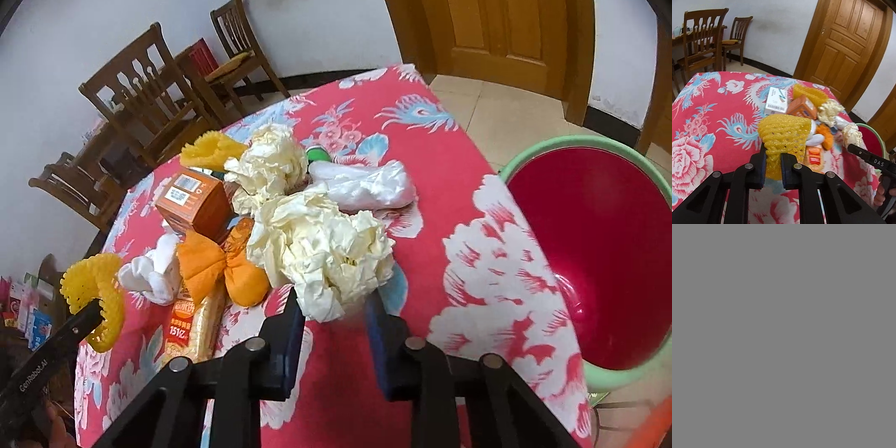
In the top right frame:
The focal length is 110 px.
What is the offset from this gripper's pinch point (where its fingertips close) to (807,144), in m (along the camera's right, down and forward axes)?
(0.050, 0.010, 0.038)

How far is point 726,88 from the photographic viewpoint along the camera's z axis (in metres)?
0.263

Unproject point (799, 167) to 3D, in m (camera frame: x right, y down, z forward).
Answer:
(0.013, 0.042, 0.072)

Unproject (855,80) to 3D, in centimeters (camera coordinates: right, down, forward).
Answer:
(105.5, -46.1, 125.2)

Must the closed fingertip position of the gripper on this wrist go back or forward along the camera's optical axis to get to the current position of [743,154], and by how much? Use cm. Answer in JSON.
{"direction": "forward", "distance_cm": 3.0}

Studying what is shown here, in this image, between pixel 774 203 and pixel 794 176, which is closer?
pixel 794 176

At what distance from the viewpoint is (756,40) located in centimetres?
139.2

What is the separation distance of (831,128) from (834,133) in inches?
0.55

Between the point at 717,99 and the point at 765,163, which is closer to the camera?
the point at 765,163

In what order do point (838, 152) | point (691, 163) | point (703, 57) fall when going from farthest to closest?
1. point (703, 57)
2. point (838, 152)
3. point (691, 163)

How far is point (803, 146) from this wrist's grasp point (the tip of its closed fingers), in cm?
3.8

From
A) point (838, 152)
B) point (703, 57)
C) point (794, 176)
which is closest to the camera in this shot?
point (794, 176)

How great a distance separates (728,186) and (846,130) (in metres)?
0.233

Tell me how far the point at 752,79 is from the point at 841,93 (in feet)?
4.990

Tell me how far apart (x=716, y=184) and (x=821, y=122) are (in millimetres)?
233

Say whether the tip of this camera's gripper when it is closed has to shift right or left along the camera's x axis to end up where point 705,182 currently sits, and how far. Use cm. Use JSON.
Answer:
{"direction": "left", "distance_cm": 3.9}

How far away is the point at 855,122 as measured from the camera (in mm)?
1354

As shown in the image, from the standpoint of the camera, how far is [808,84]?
425 mm

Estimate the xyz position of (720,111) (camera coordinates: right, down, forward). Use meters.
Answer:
(-0.139, -0.003, 0.204)

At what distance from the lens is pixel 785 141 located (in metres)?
0.102

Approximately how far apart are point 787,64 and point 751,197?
61.51 inches

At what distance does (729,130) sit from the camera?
0.180 meters

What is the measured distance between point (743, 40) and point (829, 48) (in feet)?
4.271

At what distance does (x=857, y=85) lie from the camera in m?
1.206

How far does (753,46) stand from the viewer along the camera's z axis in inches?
57.86

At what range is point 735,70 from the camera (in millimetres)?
1503

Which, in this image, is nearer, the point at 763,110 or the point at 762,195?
the point at 762,195
